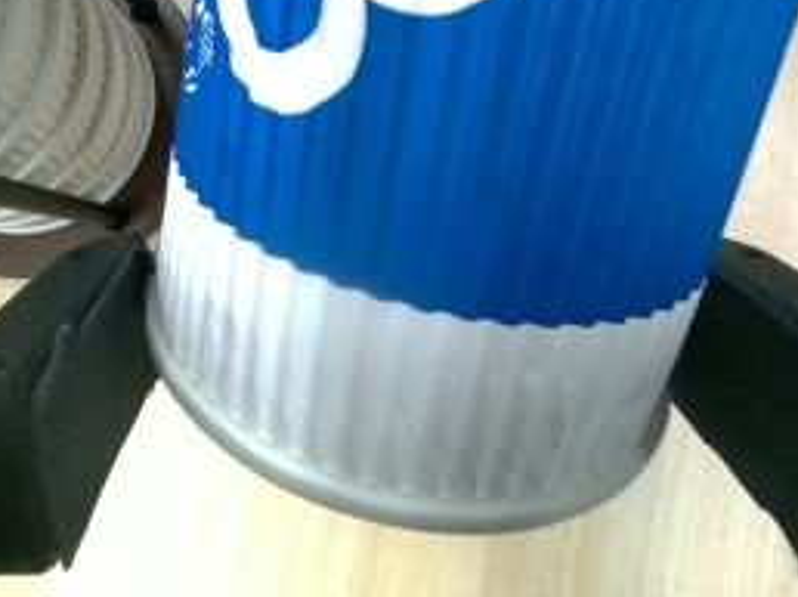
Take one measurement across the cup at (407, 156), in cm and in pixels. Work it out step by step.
Actual size ≈ 5.3 cm
Edge pixels: (181, 124), (732, 204)
Apparent size = √((732 − 181)² + (204 − 124)²) = 557 px
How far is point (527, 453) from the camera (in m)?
0.061
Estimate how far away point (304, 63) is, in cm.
5.4
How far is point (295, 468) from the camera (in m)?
0.063
